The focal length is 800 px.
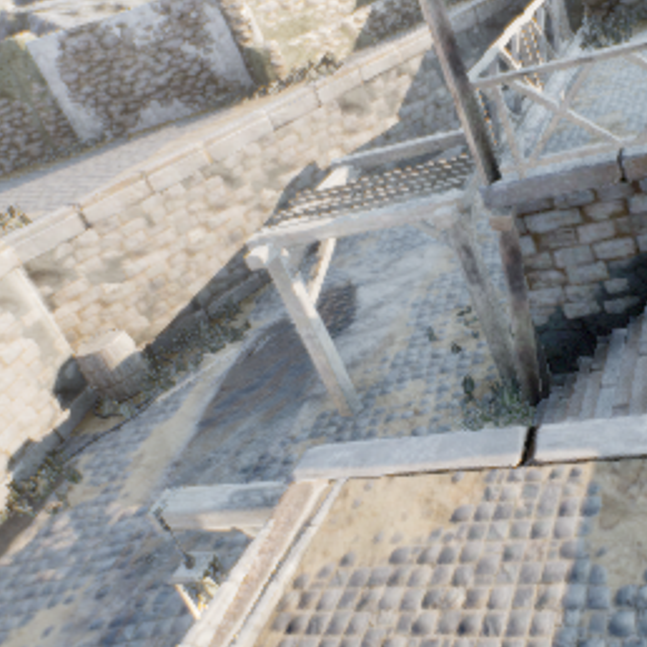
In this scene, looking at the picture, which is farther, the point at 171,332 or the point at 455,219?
the point at 171,332

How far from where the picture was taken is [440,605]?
4.09 meters

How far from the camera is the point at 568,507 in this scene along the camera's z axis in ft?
13.9

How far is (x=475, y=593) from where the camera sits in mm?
4044

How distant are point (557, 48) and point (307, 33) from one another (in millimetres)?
10864

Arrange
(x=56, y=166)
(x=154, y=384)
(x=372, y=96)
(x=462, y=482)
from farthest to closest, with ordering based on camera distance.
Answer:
(x=56, y=166)
(x=372, y=96)
(x=154, y=384)
(x=462, y=482)

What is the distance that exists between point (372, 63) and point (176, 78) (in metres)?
5.71

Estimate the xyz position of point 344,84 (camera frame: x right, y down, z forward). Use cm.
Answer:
(63, -583, 1949)

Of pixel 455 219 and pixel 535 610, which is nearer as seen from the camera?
pixel 535 610

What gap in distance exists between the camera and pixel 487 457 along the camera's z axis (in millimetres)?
4871

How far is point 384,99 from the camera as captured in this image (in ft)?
66.6

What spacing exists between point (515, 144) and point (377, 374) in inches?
220

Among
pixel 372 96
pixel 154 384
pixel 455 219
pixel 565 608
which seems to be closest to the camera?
pixel 565 608

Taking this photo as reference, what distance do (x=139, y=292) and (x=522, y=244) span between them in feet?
33.1

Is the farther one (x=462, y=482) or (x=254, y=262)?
(x=254, y=262)

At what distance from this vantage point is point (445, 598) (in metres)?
4.11

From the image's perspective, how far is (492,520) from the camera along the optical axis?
442 centimetres

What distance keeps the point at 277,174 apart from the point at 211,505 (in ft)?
44.0

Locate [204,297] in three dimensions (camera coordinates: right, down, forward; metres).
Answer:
(-2.35, -0.62, 18.22)

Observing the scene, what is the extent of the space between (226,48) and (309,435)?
1303cm

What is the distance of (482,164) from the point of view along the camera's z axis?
8814 mm

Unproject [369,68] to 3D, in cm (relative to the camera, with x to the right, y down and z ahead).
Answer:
(125, -635, 1985)

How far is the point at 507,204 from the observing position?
29.3 feet
